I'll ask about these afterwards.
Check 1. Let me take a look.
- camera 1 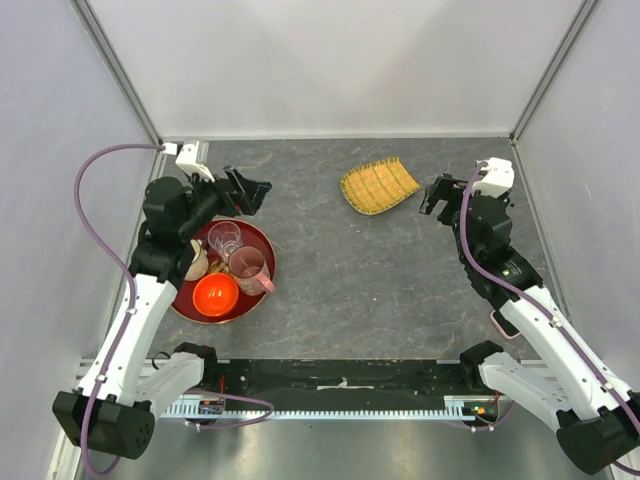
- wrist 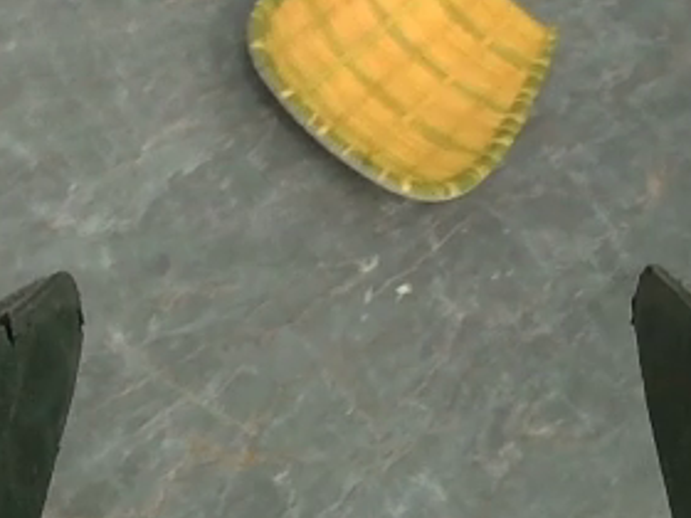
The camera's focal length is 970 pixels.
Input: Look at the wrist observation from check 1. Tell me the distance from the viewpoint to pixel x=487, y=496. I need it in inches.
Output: The depth is 20.2 inches.
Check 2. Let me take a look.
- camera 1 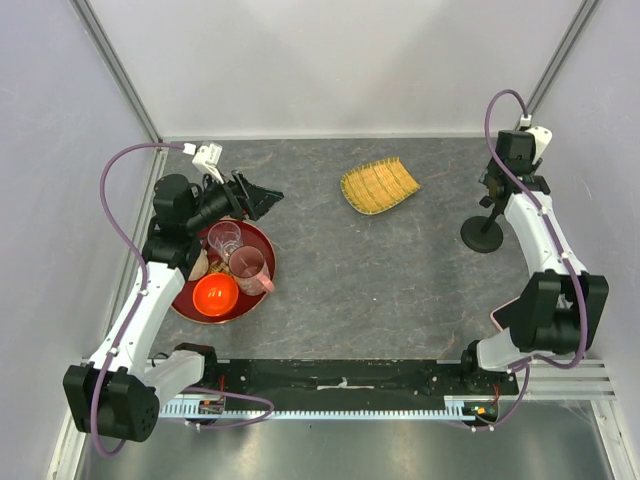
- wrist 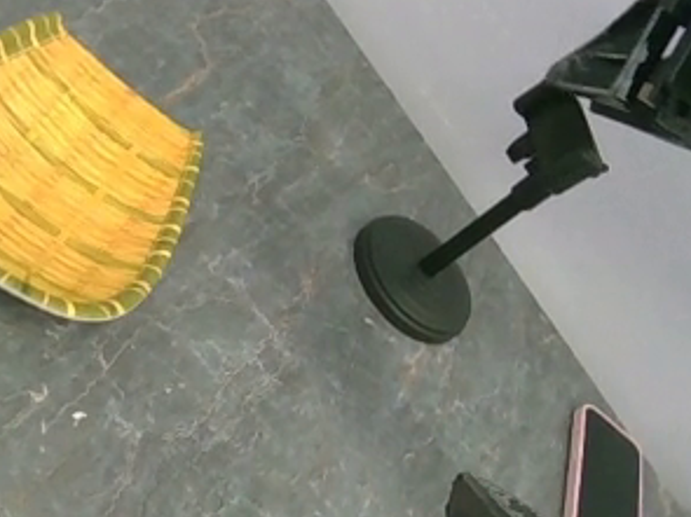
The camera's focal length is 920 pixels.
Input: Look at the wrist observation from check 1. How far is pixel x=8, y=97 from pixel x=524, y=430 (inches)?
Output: It comes to 12.8 inches.
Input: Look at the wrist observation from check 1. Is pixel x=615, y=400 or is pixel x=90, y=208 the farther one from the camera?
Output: My answer is pixel x=615, y=400.
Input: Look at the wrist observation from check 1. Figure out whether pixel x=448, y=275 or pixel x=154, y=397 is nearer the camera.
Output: Pixel x=154, y=397 is nearer the lens.
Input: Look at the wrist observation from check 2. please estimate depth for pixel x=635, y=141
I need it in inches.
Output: 33.0 inches.
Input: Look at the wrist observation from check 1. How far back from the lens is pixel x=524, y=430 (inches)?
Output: About 21.2 inches.
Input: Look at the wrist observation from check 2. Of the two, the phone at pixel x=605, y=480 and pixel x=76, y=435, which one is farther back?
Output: The phone at pixel x=605, y=480 is the more distant one.
